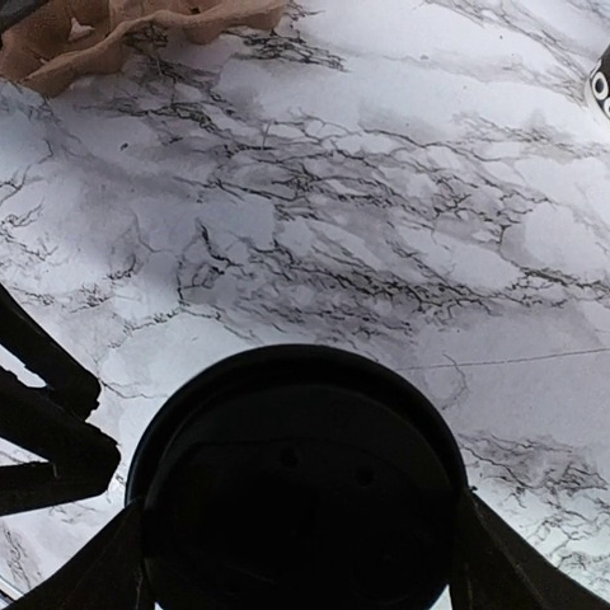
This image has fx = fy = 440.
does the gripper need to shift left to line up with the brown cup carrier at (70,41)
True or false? true
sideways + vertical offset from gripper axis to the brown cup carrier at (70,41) left: 16 centimeters / up: 15 centimeters
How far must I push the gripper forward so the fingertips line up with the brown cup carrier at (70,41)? 24 centimeters
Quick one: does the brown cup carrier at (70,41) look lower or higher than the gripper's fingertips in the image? higher
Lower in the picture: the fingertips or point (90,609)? point (90,609)
